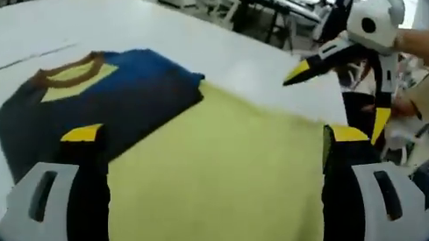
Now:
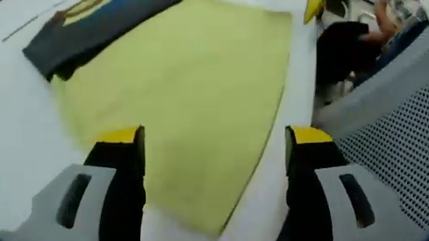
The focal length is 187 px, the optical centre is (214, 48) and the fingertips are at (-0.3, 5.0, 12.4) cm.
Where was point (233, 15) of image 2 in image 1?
[267, 130]
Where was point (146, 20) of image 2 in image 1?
[154, 131]
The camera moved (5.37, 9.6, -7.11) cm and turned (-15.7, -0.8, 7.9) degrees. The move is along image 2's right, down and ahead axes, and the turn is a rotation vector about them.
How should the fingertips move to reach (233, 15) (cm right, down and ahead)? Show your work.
Match in image 1: (267, 130)
Lens distortion: too large to triangulate
Depth ≈ 33.1 cm
Right of the camera ≈ 3.5 cm
Down from the camera ≈ -6.0 cm
Offset = (right, down, depth) - fingertips = (3.5, -6.0, 33.1) - (-0.3, 5.0, 12.4) = (3.8, -11.0, 20.7) cm
Between the fingers? no
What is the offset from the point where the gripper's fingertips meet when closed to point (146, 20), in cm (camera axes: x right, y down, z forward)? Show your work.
Match in image 1: (154, 131)
Lens distortion: too large to triangulate
Depth ≈ 29.3 cm
Right of the camera ≈ -11.2 cm
Down from the camera ≈ -4.7 cm
Offset = (right, down, depth) - fingertips = (-11.2, -4.7, 29.3) - (-0.3, 5.0, 12.4) = (-10.9, -9.7, 16.9) cm
Between the fingers? no
